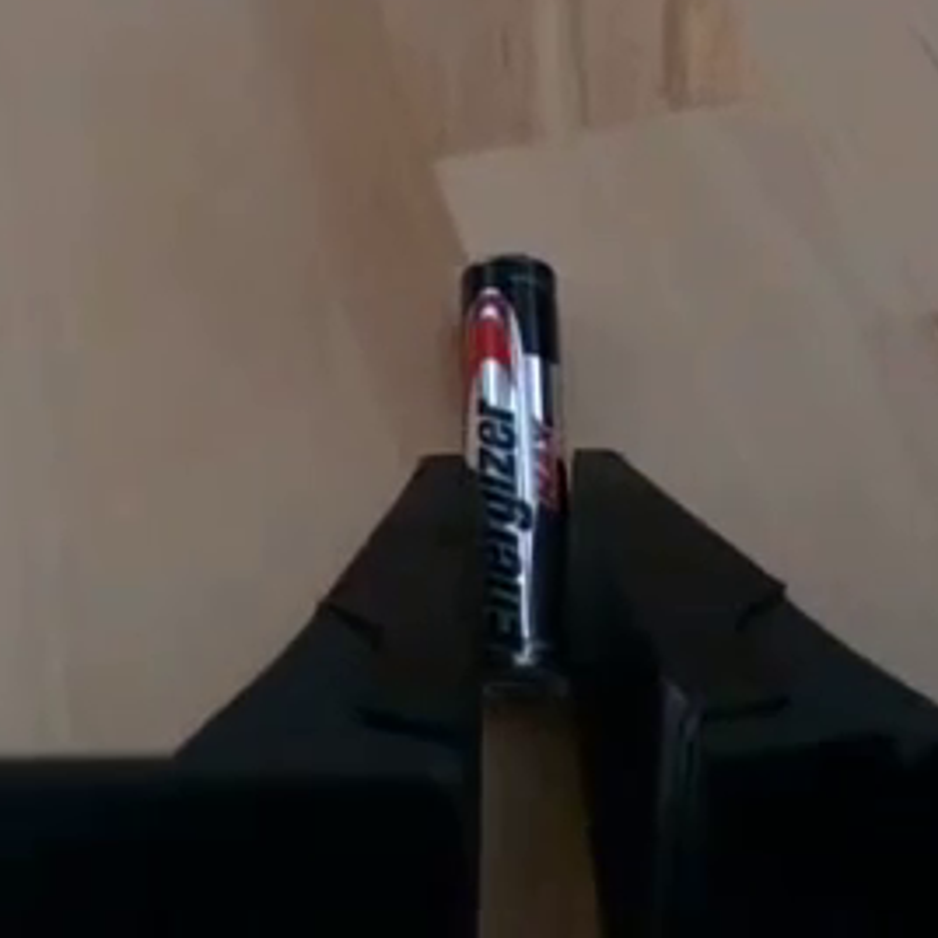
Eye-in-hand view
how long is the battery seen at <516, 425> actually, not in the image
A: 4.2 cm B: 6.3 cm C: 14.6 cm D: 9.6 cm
A
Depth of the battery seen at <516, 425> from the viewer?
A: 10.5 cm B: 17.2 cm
A
